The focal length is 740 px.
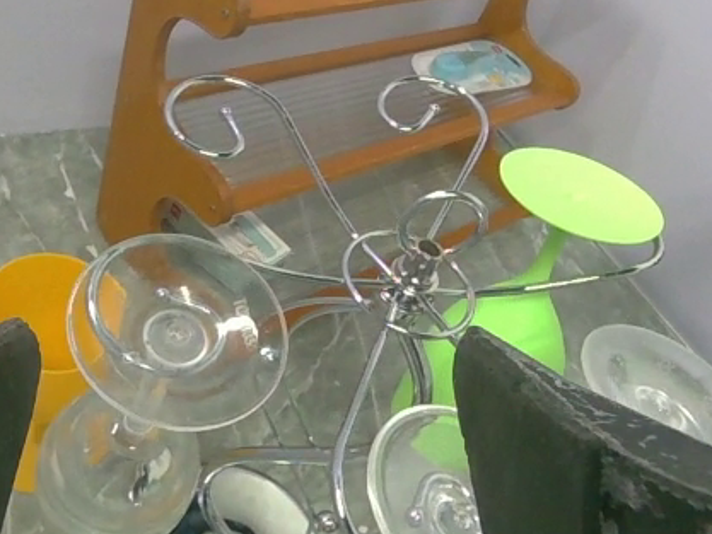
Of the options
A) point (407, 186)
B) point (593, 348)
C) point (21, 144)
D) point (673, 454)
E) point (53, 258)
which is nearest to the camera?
point (673, 454)

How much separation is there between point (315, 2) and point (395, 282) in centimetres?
26.6

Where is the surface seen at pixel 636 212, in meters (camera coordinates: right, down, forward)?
(0.124, -0.025, 0.344)

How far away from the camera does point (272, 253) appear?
65.9cm

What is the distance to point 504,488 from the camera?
120 millimetres

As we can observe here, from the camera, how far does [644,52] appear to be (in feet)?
3.01

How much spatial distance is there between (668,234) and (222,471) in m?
0.64

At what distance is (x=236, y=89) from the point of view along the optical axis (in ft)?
2.08

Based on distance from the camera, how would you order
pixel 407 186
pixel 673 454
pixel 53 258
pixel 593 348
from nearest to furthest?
pixel 673 454 → pixel 593 348 → pixel 53 258 → pixel 407 186

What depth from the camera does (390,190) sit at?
864 millimetres

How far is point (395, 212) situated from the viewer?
0.84 meters

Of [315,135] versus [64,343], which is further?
[315,135]

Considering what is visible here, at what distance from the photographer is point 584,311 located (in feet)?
2.79

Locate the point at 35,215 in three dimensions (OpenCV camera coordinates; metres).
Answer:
(-0.297, -0.047, 0.652)

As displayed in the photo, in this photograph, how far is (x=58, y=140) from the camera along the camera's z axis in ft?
2.37

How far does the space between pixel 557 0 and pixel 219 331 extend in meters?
0.89

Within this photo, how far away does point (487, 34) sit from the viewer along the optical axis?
85.9cm

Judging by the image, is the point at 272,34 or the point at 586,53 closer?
the point at 272,34

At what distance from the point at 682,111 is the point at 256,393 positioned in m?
0.82

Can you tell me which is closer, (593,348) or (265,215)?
(593,348)

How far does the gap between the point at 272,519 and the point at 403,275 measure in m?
0.31

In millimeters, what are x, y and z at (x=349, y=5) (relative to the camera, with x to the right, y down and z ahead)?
(-6, -180, 507)

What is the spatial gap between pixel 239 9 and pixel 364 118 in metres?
0.25
